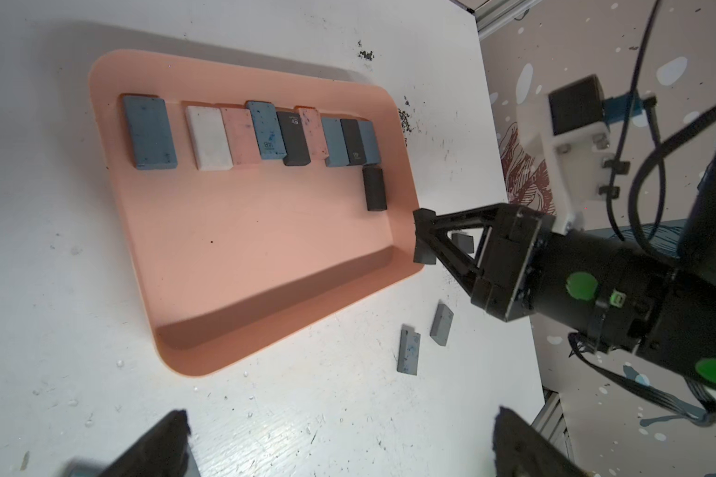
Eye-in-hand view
| gripper tip distance to the black eraser near column 373, row 177 | 0.282 m. |
| end effector line-up move for the blue-stained grey eraser near column 146, row 109 | 0.129 m to the left / 0.070 m up. |
| the blue eraser near column 264, row 117 depth along approach from the fingertips | 0.223 m. |
